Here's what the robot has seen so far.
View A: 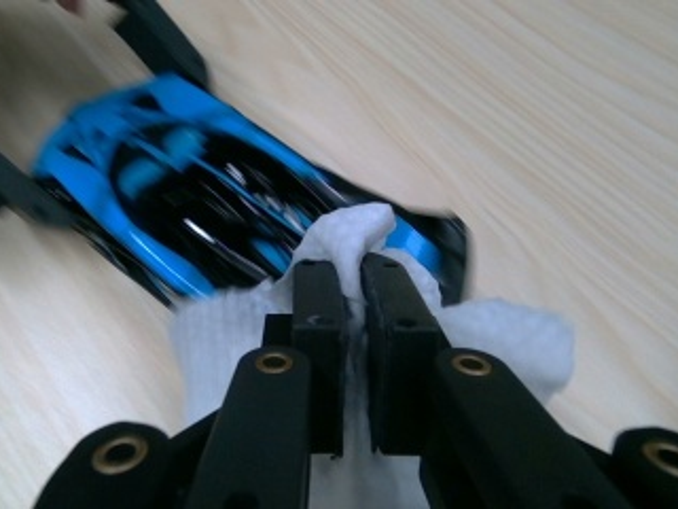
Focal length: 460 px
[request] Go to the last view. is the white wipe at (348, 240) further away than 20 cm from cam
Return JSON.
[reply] {"value": false}
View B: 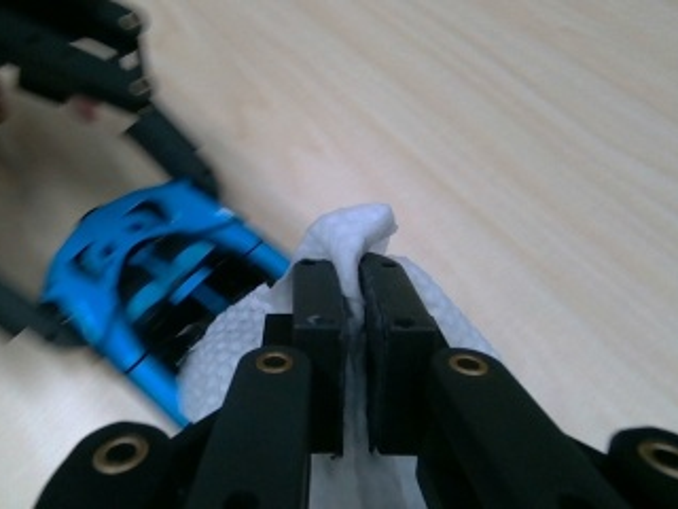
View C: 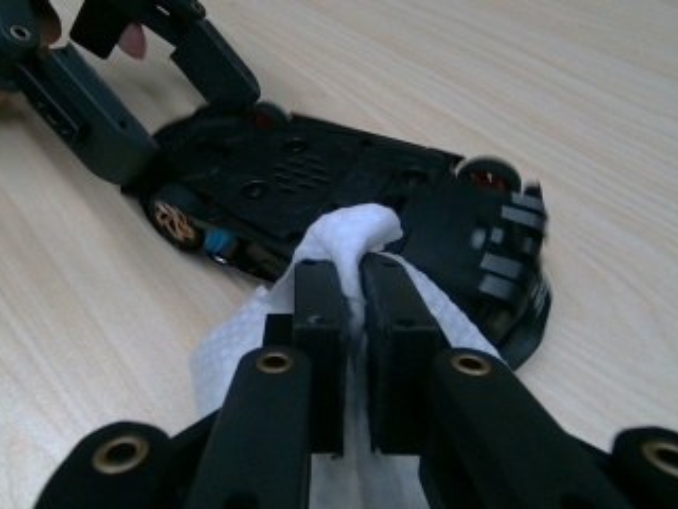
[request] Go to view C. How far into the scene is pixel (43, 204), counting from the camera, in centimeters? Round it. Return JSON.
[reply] {"value_cm": 18}
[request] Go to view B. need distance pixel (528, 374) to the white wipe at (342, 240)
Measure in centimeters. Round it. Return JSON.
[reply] {"value_cm": 10}
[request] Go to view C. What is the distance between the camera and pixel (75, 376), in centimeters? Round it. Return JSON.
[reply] {"value_cm": 14}
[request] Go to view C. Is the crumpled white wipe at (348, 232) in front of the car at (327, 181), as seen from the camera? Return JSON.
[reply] {"value": true}
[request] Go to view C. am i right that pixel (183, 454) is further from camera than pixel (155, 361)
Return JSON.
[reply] {"value": false}
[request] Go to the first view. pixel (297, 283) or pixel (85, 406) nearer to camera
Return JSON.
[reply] {"value": "pixel (297, 283)"}
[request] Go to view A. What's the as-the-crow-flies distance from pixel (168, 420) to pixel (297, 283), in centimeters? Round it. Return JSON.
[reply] {"value_cm": 7}
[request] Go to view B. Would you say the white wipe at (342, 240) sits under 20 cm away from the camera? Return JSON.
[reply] {"value": true}
